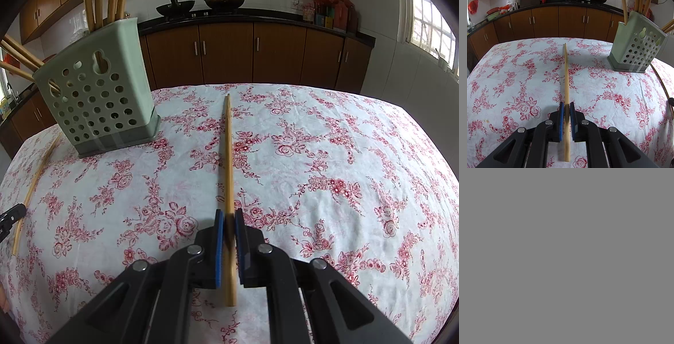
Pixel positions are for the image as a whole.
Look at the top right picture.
Measured in 3D, the distance from the bamboo chopstick seen at (566, 75) to the pale green perforated utensil holder seen at (638, 45) is sixteen centimetres.
The distance from the camera to the bamboo chopstick seen at (566, 75) comes out to sixteen centimetres.
Measured point to point, the point at (567, 8) and the point at (639, 72) are one hundred seventeen centimetres apart.
